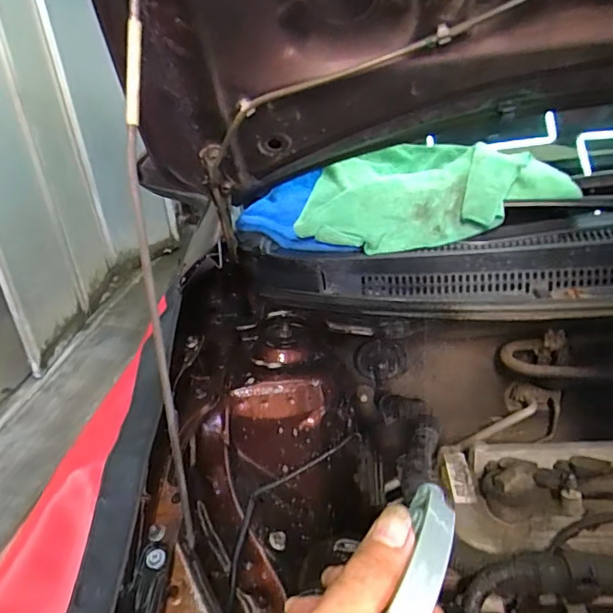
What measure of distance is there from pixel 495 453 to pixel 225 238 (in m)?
0.44

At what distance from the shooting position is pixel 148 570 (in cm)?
44.7

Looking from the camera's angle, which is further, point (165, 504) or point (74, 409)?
point (74, 409)

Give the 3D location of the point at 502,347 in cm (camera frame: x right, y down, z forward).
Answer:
(28.1, 5.9, 76.4)

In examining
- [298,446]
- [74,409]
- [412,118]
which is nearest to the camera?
[412,118]

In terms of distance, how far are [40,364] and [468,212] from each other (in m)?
2.15

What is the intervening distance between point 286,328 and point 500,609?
40.3 cm

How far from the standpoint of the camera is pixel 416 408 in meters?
0.72

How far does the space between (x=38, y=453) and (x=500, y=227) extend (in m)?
1.84

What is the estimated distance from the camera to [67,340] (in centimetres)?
249.4

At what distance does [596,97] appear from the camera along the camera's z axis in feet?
1.98

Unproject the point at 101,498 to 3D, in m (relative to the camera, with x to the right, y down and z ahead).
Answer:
(-0.185, 0.172, 0.480)

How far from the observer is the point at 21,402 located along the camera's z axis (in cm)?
215.6

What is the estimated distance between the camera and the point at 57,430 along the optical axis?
203.6cm

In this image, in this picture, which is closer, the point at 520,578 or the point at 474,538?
the point at 520,578

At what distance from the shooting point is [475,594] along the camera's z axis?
470 millimetres

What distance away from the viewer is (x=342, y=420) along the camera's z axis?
712 millimetres

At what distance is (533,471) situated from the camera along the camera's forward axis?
607 mm

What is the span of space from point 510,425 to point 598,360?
0.16 meters

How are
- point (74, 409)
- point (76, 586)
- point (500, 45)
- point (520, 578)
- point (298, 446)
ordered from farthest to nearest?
point (74, 409), point (298, 446), point (500, 45), point (520, 578), point (76, 586)

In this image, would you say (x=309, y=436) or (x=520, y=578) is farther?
(x=309, y=436)

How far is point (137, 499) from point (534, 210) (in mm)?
567

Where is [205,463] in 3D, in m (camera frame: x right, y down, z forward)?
(-0.123, 0.192, 0.650)
